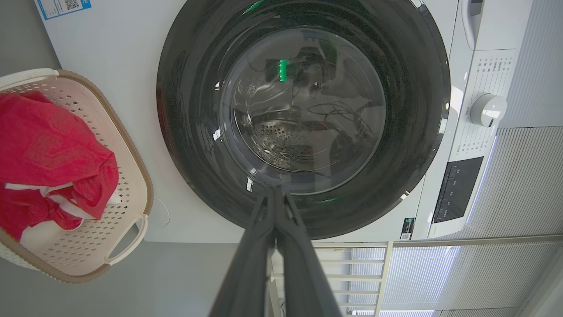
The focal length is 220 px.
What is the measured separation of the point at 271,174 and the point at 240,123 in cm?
11.5

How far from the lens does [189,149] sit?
14.74 inches

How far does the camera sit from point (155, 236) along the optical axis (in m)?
0.525

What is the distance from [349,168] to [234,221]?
24.4 cm

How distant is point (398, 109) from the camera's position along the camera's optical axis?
338 mm

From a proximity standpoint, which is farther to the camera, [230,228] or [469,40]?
[230,228]

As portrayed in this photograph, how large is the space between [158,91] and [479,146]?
54.9cm

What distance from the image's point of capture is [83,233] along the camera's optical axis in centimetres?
35.0

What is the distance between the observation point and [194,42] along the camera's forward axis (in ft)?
0.988

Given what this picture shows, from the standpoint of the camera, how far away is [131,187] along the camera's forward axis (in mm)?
410

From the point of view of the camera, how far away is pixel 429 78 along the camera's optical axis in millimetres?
303

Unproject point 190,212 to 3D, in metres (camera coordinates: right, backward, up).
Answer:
(-0.199, -0.475, -0.131)

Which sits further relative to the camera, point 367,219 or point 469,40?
point 367,219

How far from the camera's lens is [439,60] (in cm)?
29.1

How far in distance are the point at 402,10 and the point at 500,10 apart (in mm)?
160

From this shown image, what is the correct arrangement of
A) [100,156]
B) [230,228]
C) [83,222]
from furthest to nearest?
[230,228]
[83,222]
[100,156]

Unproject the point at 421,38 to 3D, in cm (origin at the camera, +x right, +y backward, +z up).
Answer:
(18.8, -28.4, 15.3)

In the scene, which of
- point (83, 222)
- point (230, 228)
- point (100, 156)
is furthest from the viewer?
point (230, 228)

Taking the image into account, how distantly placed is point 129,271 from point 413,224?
0.653 meters

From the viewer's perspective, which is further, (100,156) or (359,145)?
(359,145)

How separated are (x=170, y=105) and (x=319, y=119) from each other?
9.77 inches

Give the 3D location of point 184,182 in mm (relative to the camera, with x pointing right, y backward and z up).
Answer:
(-197, -441, -61)

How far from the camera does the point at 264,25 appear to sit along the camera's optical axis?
0.301 meters
